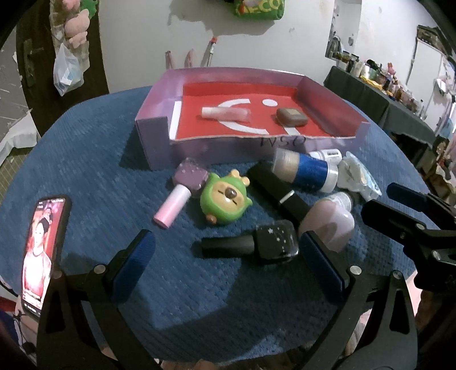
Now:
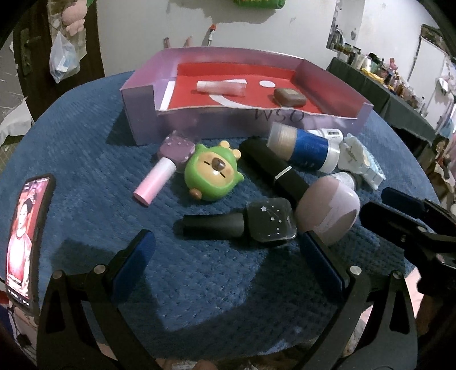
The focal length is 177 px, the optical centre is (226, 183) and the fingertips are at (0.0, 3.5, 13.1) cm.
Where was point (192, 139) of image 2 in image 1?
[203, 165]
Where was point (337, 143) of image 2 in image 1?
[336, 164]
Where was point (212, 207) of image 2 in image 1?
[225, 229]
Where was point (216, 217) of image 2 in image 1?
[229, 239]
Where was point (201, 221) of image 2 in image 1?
[216, 243]
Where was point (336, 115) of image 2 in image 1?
[335, 136]
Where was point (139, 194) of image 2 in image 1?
[159, 219]
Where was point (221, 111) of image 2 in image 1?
[229, 140]
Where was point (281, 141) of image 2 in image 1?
[284, 167]
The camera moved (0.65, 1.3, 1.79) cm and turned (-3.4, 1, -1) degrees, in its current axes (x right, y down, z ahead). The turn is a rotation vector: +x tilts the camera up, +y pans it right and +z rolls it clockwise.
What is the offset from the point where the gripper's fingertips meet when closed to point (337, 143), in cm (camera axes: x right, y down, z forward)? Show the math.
Same point in image 1: (336, 164)
Lens distortion: too large to triangulate
Depth ≈ 17.9 cm
Right of the camera ≈ 13.5 cm
Down from the camera ≈ -4.8 cm
Offset = (right, down, depth) - fingertips = (13.5, -4.8, 17.9) - (0.0, 3.5, 13.1) = (13.5, -8.3, 4.8) cm
Between the fingers? no
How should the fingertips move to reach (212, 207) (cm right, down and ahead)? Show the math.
Same point in image 1: (225, 229)
Lens distortion: too large to triangulate
Depth ≈ 13.9 cm
Right of the camera = (x - centre x) × depth / focal length = (212 - 226) × 13.9 / 177 = -1.1 cm
Down from the camera = (y - centre y) × depth / focal length = (207 - 183) × 13.9 / 177 = 1.9 cm
Offset = (right, down, depth) - fingertips = (-1.1, 1.9, 13.9) - (0.0, 3.5, 13.1) = (-1.1, -1.6, 0.8) cm
Between the fingers? maybe
